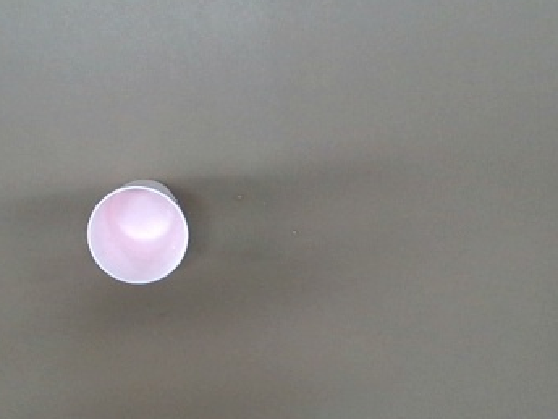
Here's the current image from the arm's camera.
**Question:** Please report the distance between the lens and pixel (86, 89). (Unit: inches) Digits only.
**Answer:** 20.3

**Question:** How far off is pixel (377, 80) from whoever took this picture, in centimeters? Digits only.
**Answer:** 55.0

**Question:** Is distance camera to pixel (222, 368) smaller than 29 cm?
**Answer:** no

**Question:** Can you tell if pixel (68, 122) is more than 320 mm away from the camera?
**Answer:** yes

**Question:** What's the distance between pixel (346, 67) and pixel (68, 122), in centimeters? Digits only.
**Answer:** 24.2

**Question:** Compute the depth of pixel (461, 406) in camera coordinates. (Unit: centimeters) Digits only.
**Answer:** 63.3

